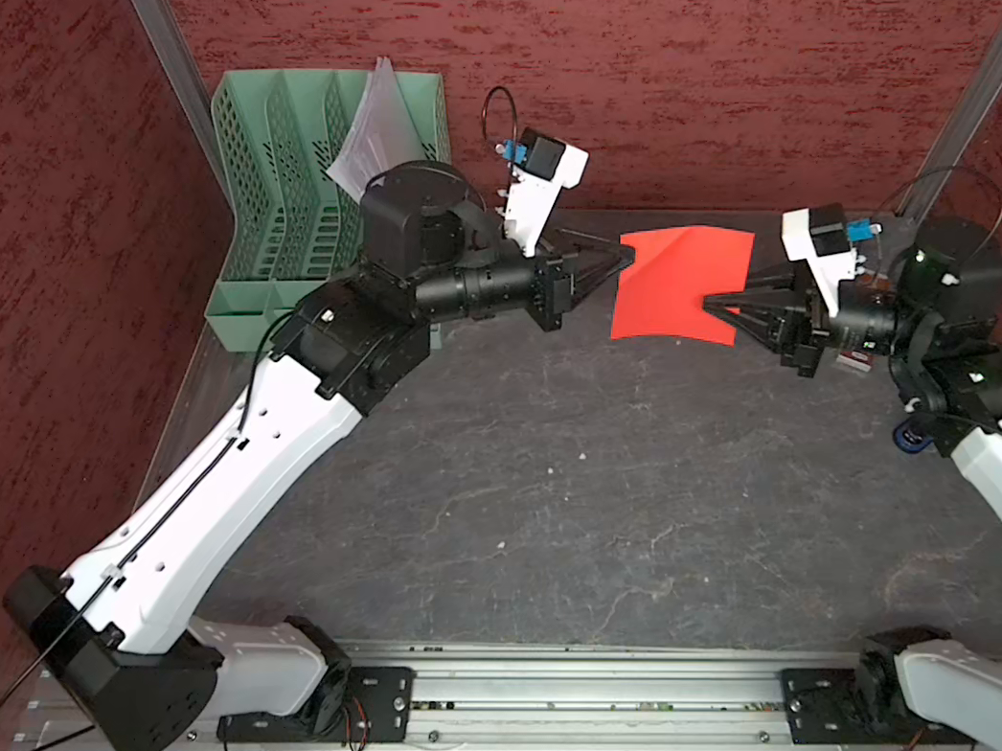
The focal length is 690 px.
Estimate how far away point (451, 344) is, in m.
1.06
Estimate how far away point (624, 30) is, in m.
0.99
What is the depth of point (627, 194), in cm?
123.4
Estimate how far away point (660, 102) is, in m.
1.10
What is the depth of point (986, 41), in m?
1.01
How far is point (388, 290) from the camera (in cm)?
48.8
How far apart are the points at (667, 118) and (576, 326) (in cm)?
36.7
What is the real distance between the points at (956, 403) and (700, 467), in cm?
46.9
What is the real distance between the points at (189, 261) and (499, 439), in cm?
55.9
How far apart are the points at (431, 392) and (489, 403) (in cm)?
8.7
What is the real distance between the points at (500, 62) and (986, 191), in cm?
77.3
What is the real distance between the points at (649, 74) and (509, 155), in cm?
60.9
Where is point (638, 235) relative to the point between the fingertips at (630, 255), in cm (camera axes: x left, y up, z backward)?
-0.6, 1.7, 0.8
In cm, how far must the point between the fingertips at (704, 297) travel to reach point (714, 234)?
6.3
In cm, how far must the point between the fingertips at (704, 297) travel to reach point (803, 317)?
8.6
